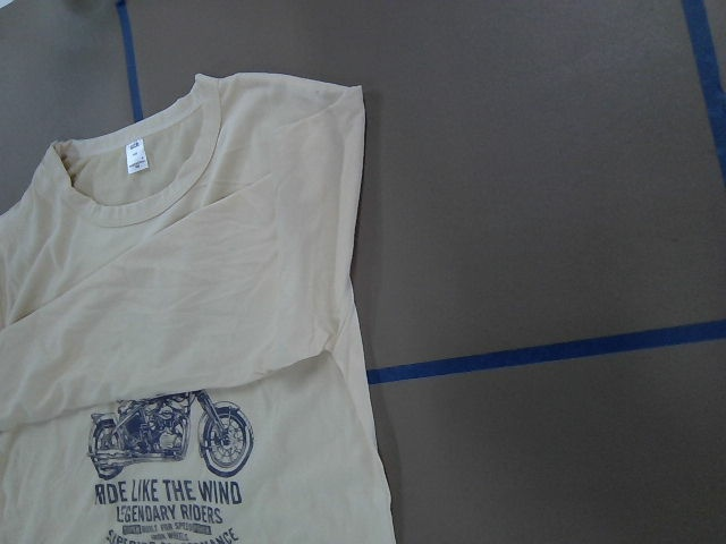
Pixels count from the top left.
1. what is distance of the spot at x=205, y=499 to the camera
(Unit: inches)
approximately 15.7 inches
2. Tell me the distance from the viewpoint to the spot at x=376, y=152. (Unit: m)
approximately 0.359 meters
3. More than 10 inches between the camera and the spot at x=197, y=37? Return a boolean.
true
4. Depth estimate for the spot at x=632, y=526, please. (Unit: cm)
approximately 29.6 centimeters
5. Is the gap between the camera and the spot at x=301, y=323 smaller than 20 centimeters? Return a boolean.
false
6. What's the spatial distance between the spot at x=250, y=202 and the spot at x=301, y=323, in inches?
approximately 4.2 inches
